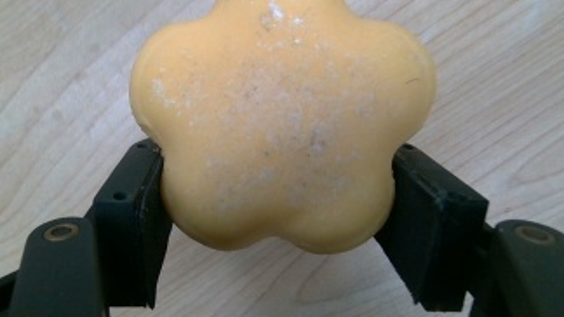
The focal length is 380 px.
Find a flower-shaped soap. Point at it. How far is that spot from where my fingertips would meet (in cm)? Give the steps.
Where the fingertips would meet: pixel (265, 165), depth ≈ 11.2 cm
Flower-shaped soap: pixel (281, 91), depth ≈ 7.5 cm
Forward = object depth − fingertip depth = 7.5 − 11.2 = -3.7 cm
Right of the fingertips ≈ 0.0 cm
Down from the fingertips ≈ -1.5 cm
Total distance = √(forward² + right² + down²) = √((-3.7)² + 0.0² + (-1.5)²) = 4.0 cm
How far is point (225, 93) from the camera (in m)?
0.077
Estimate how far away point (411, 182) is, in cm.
8.0
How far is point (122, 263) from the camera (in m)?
0.074
